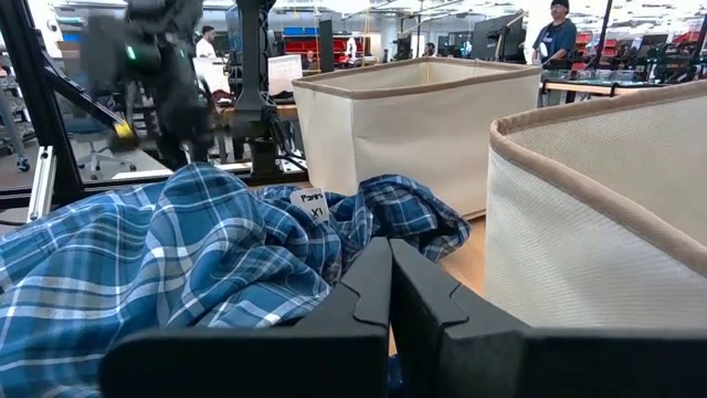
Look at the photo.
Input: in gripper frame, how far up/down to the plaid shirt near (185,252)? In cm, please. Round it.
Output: Down: 4 cm.
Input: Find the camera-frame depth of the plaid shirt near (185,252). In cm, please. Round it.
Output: Approx. 21 cm.
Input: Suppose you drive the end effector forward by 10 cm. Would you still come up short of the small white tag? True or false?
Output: True.
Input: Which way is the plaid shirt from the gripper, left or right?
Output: Left.
